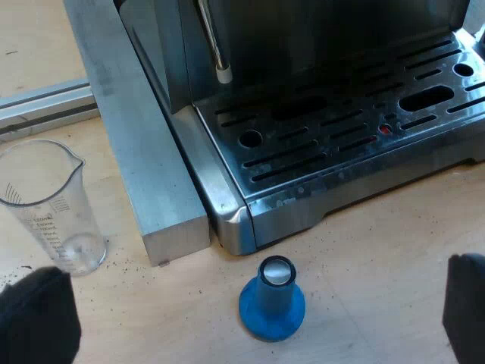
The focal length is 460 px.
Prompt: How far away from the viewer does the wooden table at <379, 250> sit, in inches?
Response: Around 15.3 inches.

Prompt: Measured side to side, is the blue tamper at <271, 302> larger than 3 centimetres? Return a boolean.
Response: true

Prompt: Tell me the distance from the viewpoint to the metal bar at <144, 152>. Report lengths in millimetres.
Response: Around 375 millimetres.

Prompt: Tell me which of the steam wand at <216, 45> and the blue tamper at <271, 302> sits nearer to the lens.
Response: The blue tamper is closer to the camera.

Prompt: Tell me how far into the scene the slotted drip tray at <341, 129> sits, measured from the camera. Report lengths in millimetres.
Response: The depth is 391 millimetres.

